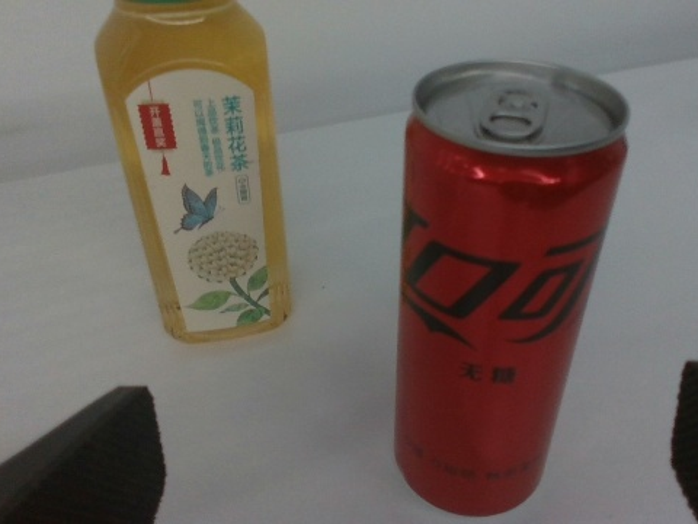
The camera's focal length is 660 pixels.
> the juice bottle at (179, 48) less than 10 in from the end effector fingertips
Write 1 for yes and 0 for no.
1
> Would the hand remain short of the red aluminium soda can at (515, 146) following a 3 in forward move along its axis? Write 1 for yes and 0 for no.
0
> How far must the arm move sideways so the gripper is aligned with the red aluminium soda can at (515, 146)? Round it. Use a full sentence.
The lateral move that lines the hand up with the red aluminium soda can at (515, 146) is 1 in to the right.
